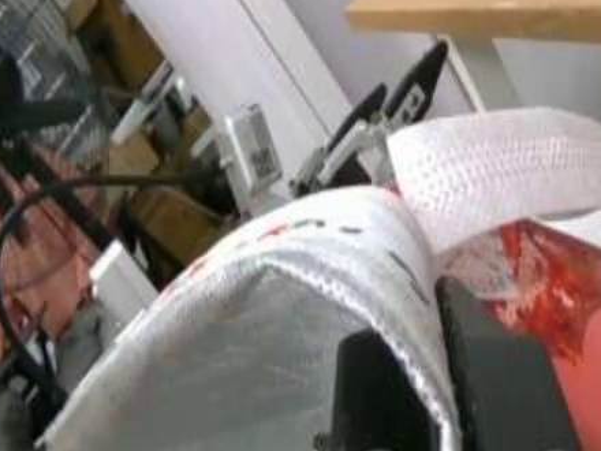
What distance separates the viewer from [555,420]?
0.323ft

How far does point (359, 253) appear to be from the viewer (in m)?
0.126

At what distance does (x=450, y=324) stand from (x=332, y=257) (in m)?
0.026

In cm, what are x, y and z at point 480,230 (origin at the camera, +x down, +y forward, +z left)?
(0.1, 16.9, -4.7)

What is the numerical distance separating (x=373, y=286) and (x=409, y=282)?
0.012m

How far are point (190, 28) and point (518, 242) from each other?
3.619 ft

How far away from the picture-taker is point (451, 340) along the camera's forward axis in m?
0.124

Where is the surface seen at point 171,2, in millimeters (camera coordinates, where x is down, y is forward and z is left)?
(-287, 1200, 219)

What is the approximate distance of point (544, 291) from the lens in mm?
166

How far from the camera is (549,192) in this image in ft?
0.599

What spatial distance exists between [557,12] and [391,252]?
335 mm

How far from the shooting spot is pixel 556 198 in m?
0.182

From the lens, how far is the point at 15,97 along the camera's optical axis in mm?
1289

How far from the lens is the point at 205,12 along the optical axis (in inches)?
44.24

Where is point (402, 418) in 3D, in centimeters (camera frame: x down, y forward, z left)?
(2.3, 10.4, -1.6)

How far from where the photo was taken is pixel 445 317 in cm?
13.2

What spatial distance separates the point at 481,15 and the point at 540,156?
14.03 inches
